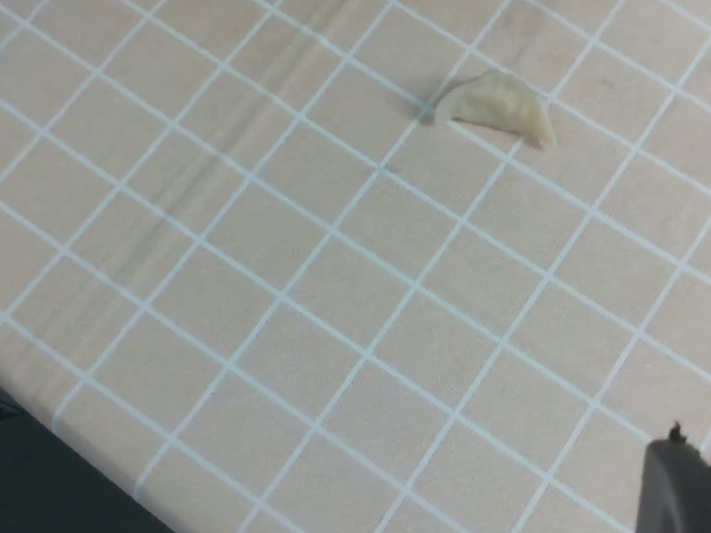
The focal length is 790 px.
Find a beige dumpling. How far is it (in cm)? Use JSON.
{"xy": [494, 102], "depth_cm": 37.6}
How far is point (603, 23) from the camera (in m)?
0.413
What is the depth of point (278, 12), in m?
0.414
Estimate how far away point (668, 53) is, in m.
0.409
